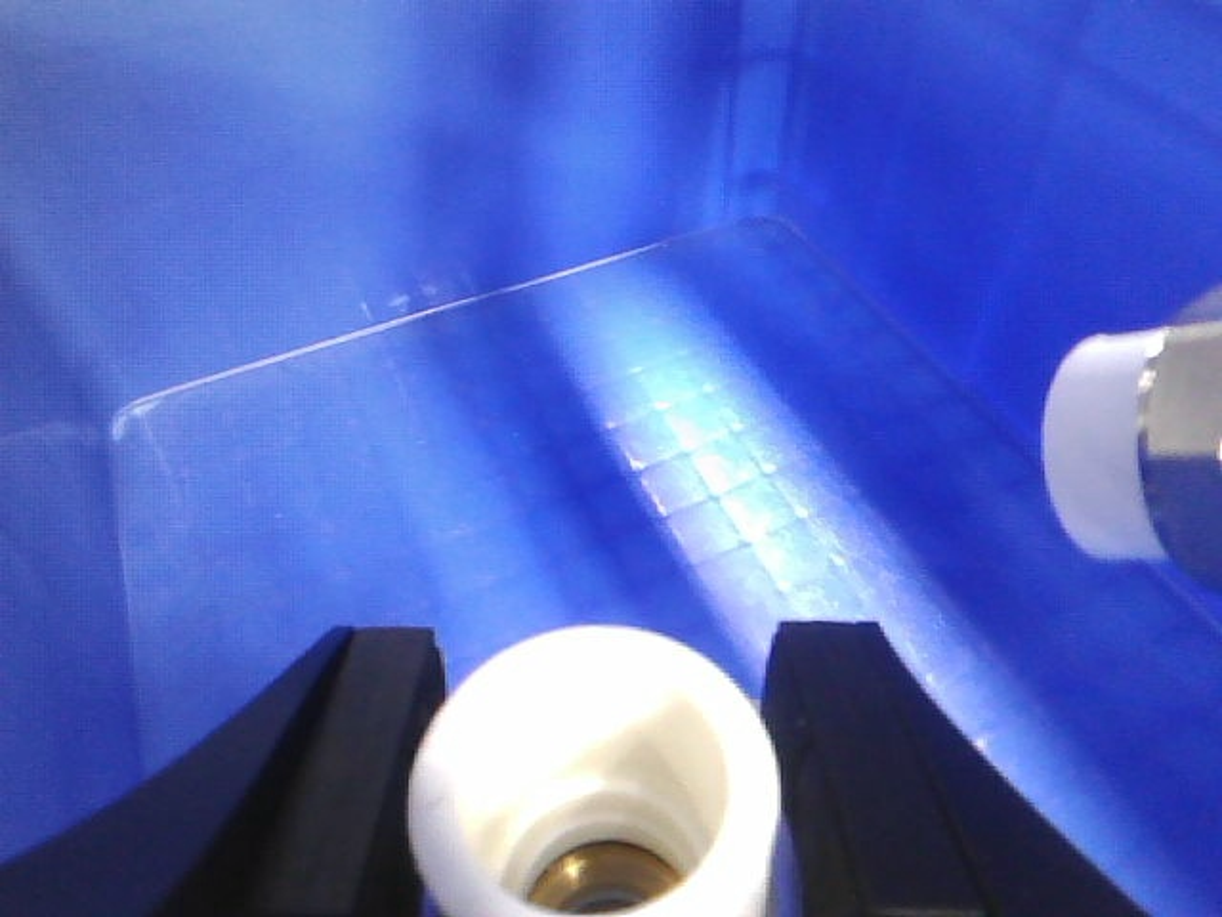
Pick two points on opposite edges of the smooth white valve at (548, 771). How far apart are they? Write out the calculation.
Actual size ≈ 3.6 cm
Edges: (413, 771), (776, 771)
Size in pixels = 776 − 413 = 363 px
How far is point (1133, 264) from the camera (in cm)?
26.2
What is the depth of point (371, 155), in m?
0.317
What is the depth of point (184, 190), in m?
0.295
